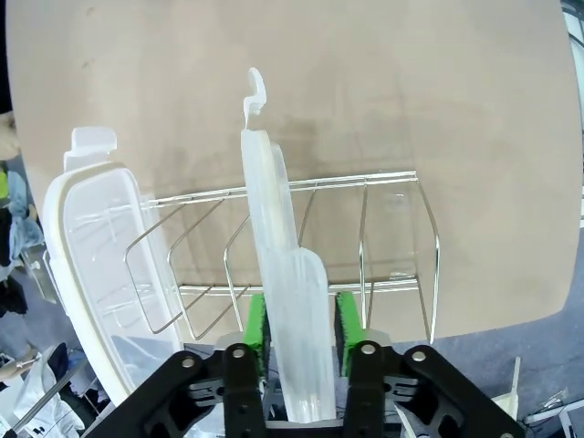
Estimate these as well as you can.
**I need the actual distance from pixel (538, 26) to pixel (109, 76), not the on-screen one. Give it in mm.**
They're about 369 mm apart.

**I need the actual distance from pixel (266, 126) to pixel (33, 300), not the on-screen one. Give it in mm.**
They're about 2791 mm apart.

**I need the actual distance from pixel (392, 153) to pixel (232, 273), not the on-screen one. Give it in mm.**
They're about 176 mm apart.

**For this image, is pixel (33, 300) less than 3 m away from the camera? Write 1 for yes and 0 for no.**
1

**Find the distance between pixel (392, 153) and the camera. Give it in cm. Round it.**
Somewhere near 23 cm.

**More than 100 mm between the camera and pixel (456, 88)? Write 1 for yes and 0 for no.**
1

